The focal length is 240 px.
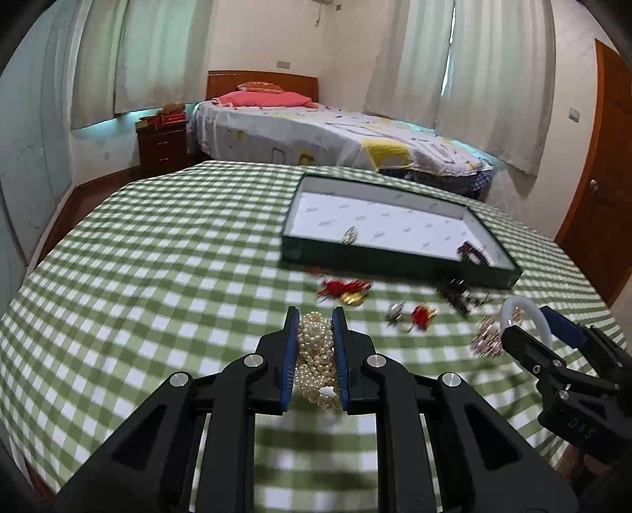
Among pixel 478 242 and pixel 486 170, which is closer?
pixel 478 242

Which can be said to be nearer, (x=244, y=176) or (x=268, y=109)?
(x=244, y=176)

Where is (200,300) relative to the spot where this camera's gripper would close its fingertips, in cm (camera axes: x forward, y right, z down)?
(7.5, -10.7, 0.8)

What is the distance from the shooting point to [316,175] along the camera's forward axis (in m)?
0.42

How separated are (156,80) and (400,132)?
6.924 feet

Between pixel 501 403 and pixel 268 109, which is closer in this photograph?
pixel 501 403

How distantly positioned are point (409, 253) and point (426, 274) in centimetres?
4.3

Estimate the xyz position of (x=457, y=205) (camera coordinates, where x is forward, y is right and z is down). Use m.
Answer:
(0.420, 0.279, -0.099)

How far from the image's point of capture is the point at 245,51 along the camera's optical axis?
1810 millimetres

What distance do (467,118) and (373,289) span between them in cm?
186.4

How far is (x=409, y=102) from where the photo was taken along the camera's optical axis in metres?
1.67

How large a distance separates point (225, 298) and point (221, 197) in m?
0.23

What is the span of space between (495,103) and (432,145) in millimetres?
814

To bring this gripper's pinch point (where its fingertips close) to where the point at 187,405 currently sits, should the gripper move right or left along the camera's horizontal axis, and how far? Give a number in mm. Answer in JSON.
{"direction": "left", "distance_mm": 37}

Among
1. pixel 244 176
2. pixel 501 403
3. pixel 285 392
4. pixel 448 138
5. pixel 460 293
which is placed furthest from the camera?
pixel 448 138

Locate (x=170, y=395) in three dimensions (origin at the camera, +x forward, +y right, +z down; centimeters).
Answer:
(5.2, -4.2, 4.1)

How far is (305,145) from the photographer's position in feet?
2.56

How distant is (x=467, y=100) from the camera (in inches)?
50.49

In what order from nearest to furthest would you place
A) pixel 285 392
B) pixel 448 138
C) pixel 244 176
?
pixel 285 392 < pixel 244 176 < pixel 448 138

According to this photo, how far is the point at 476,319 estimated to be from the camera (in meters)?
0.22

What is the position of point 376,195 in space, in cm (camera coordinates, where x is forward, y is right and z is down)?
(42.5, 10.8, -10.7)

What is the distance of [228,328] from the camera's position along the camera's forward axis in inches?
7.36

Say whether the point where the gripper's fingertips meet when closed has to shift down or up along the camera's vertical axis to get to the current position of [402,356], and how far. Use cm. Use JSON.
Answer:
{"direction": "down", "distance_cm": 5.1}

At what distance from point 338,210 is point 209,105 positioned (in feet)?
6.60

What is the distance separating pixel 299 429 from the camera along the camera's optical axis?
0.13 metres

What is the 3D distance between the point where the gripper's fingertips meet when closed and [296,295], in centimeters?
9.9

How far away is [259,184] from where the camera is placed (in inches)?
17.24
